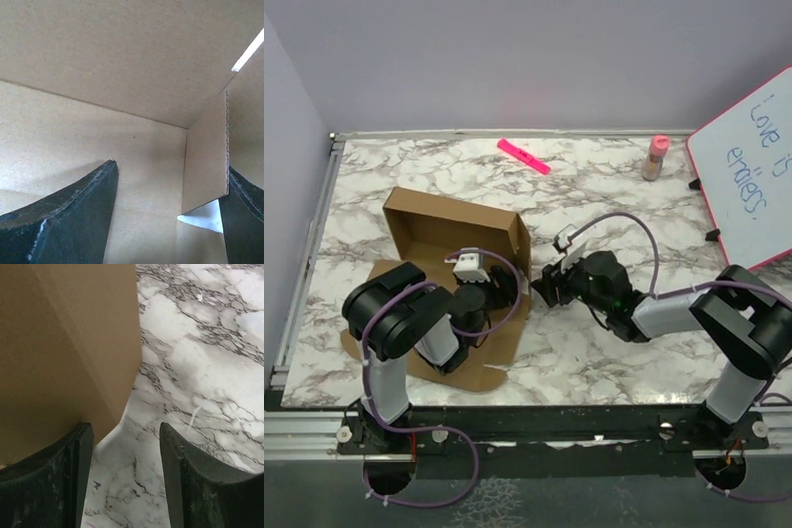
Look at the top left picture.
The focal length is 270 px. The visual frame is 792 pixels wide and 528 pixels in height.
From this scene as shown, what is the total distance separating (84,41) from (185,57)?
46 mm

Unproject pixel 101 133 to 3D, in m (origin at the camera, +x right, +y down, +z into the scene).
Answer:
(-0.017, 0.001, 0.165)

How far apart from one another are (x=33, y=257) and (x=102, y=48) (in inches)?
3.62

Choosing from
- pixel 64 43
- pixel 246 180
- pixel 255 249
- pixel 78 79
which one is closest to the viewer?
pixel 255 249

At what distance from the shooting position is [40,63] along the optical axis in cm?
14.4

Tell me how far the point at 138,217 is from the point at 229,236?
0.190 ft

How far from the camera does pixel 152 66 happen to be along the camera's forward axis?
0.13 metres

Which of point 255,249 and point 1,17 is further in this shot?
point 1,17

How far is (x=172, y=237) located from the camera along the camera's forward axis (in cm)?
15.0

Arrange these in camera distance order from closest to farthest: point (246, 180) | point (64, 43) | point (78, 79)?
point (246, 180), point (64, 43), point (78, 79)

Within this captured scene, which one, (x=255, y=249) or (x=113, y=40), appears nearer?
(x=255, y=249)

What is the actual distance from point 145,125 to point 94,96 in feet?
0.12

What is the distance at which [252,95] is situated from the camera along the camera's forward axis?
133 mm

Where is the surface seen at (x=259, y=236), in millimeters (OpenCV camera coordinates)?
(34, 28, 66)

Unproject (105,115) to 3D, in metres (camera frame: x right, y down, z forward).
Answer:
(-0.015, -0.010, 0.170)

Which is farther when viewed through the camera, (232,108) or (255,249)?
(232,108)

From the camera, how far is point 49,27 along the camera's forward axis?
122 millimetres

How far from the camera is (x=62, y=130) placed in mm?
161

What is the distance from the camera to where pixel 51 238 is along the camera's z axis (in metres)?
0.07

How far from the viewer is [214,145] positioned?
135 millimetres

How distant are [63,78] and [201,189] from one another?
95mm

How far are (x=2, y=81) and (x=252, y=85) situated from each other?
0.14 meters

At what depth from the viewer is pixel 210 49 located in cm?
11.7
